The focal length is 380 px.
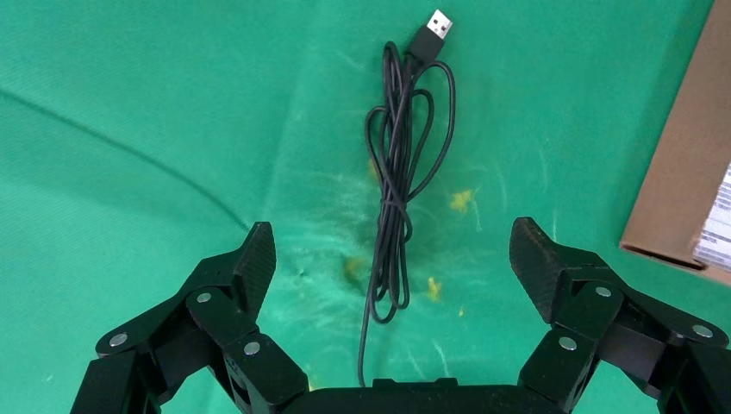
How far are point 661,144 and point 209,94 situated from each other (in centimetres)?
28.9

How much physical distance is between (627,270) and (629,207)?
0.047 m

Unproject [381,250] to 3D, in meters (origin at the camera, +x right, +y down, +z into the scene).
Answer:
(0.008, 0.023, 0.222)

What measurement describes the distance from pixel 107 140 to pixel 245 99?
2.88 inches

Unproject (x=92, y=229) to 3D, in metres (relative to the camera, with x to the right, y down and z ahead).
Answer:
(-0.147, 0.010, 0.199)

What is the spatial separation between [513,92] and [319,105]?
0.120 meters

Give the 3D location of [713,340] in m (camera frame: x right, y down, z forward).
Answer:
(0.079, 0.030, 0.085)

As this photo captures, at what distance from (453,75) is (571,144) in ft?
0.311

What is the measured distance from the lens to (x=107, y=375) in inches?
3.01

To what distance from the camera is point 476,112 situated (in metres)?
0.230

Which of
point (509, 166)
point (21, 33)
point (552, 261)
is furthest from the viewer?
point (509, 166)

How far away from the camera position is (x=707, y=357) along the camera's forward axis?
0.081 m

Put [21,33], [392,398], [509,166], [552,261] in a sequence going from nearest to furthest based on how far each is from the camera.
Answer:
[392,398] < [552,261] < [21,33] < [509,166]

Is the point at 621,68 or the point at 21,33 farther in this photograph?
the point at 621,68

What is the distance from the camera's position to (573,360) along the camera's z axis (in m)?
0.076

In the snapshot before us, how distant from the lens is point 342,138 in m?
0.216

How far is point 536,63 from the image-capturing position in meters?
0.232

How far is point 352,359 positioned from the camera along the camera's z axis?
0.242 meters

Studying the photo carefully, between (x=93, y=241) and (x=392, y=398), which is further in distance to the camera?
(x=93, y=241)

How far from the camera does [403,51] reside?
21.4 cm

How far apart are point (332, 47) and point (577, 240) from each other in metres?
0.206

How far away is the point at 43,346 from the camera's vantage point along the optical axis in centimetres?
20.4

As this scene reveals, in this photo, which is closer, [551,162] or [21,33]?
[21,33]
